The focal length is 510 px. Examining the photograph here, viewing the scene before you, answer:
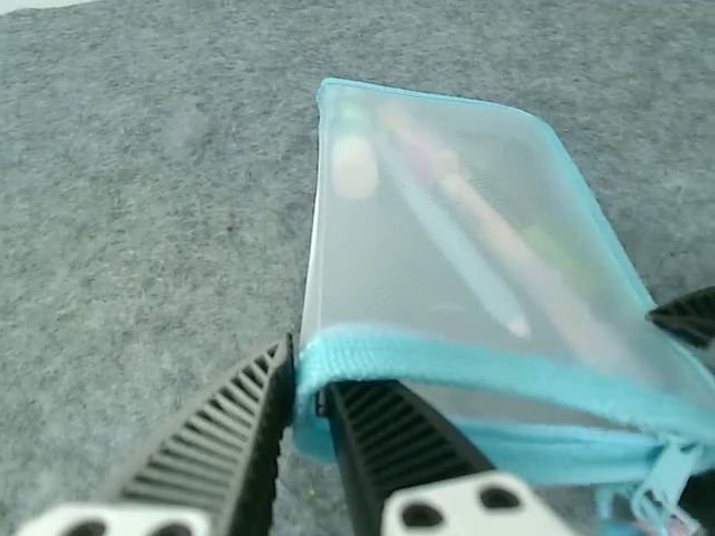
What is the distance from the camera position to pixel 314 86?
279mm

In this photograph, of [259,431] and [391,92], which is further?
[391,92]

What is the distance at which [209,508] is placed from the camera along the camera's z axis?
0.07m

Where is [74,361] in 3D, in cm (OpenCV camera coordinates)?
(-11.6, 3.9, 20.8)

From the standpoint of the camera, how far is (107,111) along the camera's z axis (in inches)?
10.96

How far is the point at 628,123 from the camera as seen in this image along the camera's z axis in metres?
0.25

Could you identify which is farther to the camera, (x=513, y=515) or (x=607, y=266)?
(x=607, y=266)

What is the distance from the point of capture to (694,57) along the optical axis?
0.866 feet

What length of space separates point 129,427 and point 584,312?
181 millimetres

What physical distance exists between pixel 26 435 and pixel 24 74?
21.5 cm

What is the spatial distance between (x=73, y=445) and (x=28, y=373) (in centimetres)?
3.9

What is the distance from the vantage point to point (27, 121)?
0.908 feet

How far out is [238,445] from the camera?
0.09 m

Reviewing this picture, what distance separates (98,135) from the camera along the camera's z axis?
10.61 inches

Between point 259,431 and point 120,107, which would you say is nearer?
point 259,431

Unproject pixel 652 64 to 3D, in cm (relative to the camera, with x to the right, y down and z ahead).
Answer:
(15.3, -10.5, 26.4)

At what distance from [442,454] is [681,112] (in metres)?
0.24
